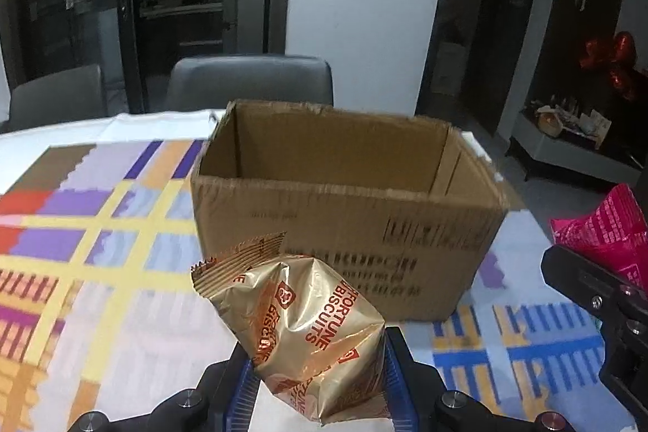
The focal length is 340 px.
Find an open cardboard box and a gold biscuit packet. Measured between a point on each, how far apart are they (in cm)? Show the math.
Open cardboard box: at (347, 216), depth ~ 22.8 cm
Gold biscuit packet: at (302, 321), depth ~ 9.1 cm
Difference in the image plane ~ 4.7 cm
Depth difference = 22.8 - 9.1 = 13.7 cm
Distance = sqrt(difference in the image plane**2 + depth difference**2) = sqrt(4.7**2 + 13.7**2) = 14.5 cm
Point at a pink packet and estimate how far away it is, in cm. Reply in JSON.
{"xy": [608, 237], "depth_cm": 8.8}
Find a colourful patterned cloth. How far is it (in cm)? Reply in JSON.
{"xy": [46, 271], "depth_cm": 32.4}
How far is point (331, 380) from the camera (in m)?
0.085
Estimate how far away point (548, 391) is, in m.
0.271
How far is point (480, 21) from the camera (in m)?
2.544
